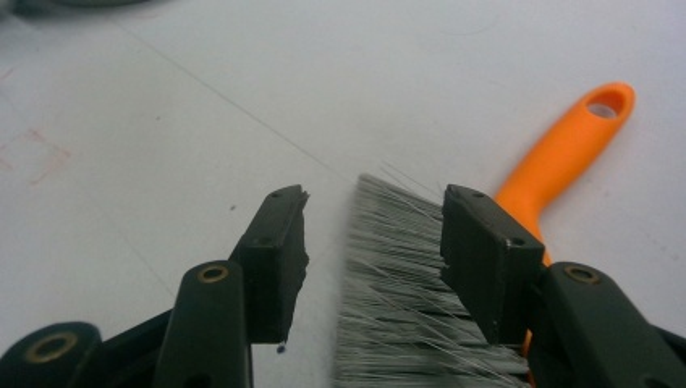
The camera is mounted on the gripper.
Of the spot at pixel (457, 62) and the spot at pixel (227, 194), the camera is closer to the spot at pixel (227, 194).
The spot at pixel (591, 68) appears at a camera distance of 8.3 in.
The camera is separated from the spot at pixel (38, 97) by 9.0 in.
